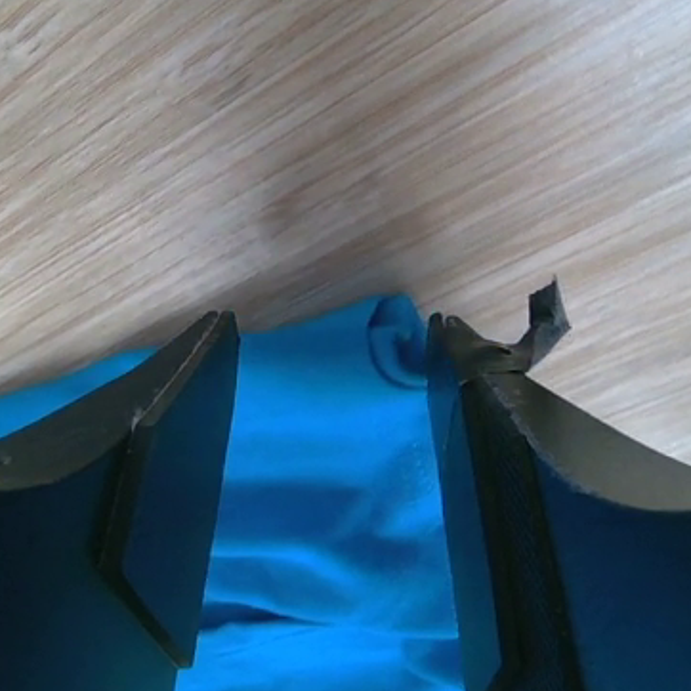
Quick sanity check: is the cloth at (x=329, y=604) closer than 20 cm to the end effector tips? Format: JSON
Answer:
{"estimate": true}
